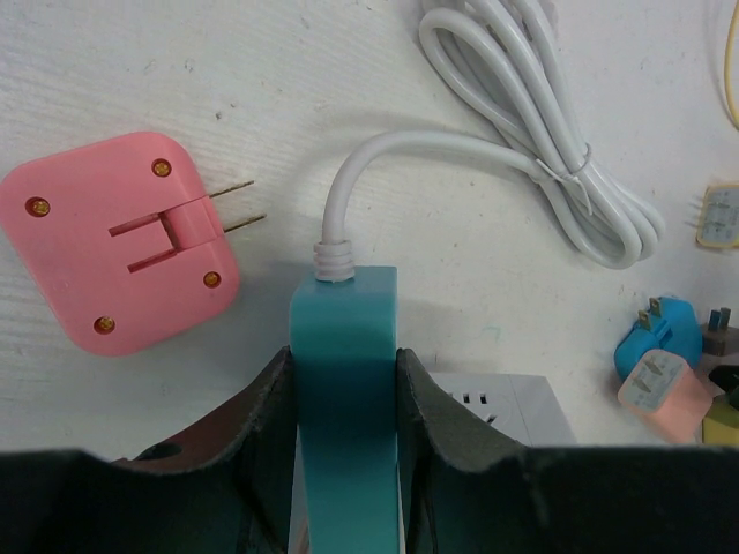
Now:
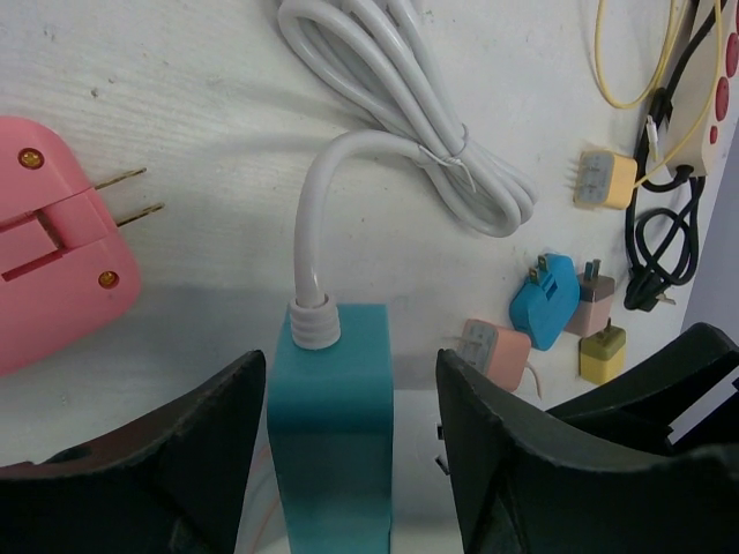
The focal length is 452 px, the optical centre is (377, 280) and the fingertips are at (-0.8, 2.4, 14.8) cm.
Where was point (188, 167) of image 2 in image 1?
[290, 183]
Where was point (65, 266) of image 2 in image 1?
[177, 263]
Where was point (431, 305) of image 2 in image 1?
[524, 340]
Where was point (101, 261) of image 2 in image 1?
[207, 262]
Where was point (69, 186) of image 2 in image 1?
[188, 193]
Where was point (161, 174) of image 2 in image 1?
[266, 188]
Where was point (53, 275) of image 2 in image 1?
[167, 271]
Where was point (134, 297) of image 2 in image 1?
[232, 298]
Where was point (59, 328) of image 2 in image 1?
[166, 320]
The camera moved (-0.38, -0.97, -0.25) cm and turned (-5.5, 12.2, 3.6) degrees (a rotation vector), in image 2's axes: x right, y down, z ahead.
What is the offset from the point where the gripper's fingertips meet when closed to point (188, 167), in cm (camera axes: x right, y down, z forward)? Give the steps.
Match in image 1: (290, 183)
Lens distortion: small
Without the rotation = (290, 183) rotated by (5.5, -12.2, -3.6) degrees = (172, 137)
Parallax in y = 137 - 167 = -30 px
Pixels from centre = 137 - 280 = -143 px
Depth = (focal length * move down - pixels from centre * move ahead) / parallax = (452 * (-0.97) - (-143) * (-0.25)) / (-30) = (-438.44 - 35.75) / (-30) = -474.19 / (-30) = 15.8 cm
Right of the camera = (x - centre x) * depth / focal length = (188 - 377) * 15.8 / 452 = -6.6 cm
Down from the camera = (y - centre y) * depth / focal length = (167 - 280) * 15.8 / 452 = -4.0 cm
Offset = (right, down, depth) - fingertips = (-6.6, -4.0, 15.8) - (-0.8, 2.4, 14.8) = (-5.8, -6.4, 1.0) cm
Would the fingertips close on that exact spot? no
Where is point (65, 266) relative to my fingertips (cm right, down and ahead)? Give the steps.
Match in image 1: (177, 263)
Lens distortion: small
Without the rotation = (177, 263) rotated by (5.5, -12.2, -3.6) degrees = (43, 232)
Parallax in y = 232 - 266 = -34 px
Pixels from centre = 232 - 280 = -48 px
Depth = (focal length * move down - pixels from centre * move ahead) / parallax = (452 * (-0.97) - (-48) * (-0.25)) / (-34) = (-438.44 - 12) / (-34) = -450.44 / (-34) = 13.2 cm
Right of the camera = (x - centre x) * depth / focal length = (65 - 377) * 13.2 / 452 = -9.1 cm
Down from the camera = (y - centre y) * depth / focal length = (266 - 280) * 13.2 / 452 = -0.4 cm
Offset = (right, down, depth) - fingertips = (-9.1, -0.4, 13.2) - (-0.8, 2.4, 14.8) = (-8.3, -2.8, -1.6) cm
Would the fingertips close on that exact spot? no
